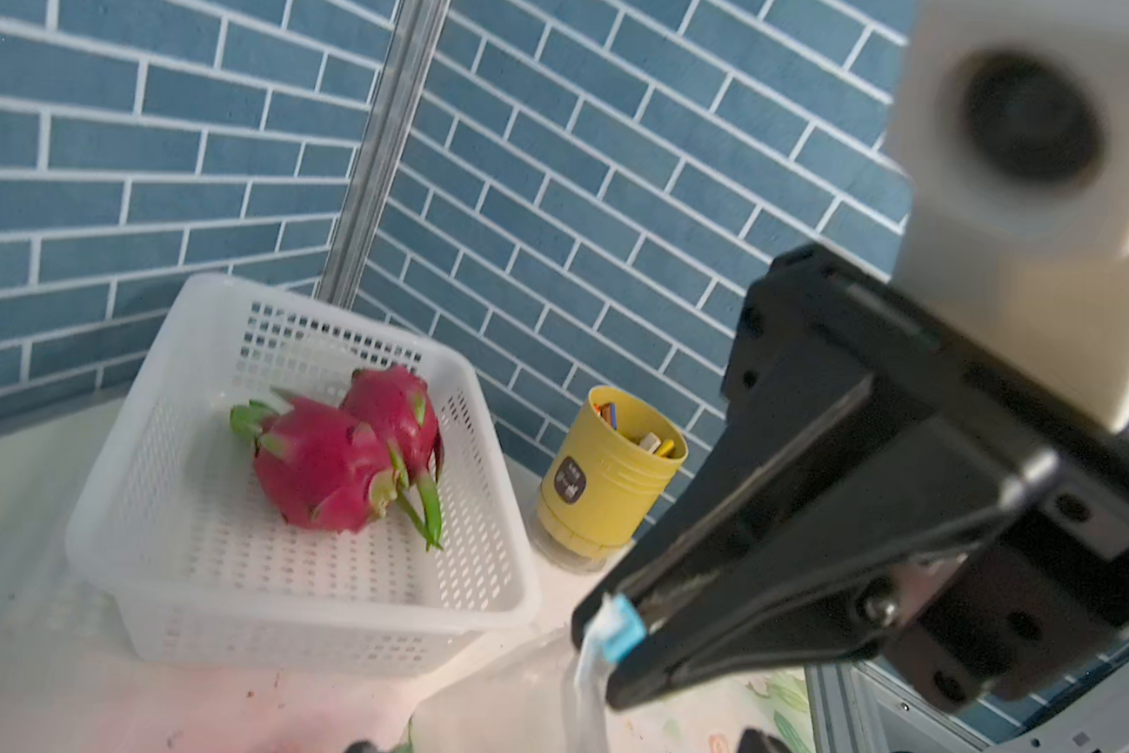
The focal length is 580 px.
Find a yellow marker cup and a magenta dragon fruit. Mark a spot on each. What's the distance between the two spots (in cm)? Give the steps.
Yellow marker cup: pixel (606, 479), depth ≈ 55.3 cm
Magenta dragon fruit: pixel (328, 468), depth ≈ 42.4 cm
Gap across the image ≈ 21.3 cm
Depth gap = 55.3 − 42.4 = 12.9 cm
Straight-line distance = √(gap across the image² + depth gap²) = √(21.3² + 12.9²) = 24.9 cm
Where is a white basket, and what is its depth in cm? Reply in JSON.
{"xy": [189, 500], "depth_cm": 44.6}
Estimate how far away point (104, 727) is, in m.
0.32
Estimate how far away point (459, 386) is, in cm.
58.9
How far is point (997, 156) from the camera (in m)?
0.08
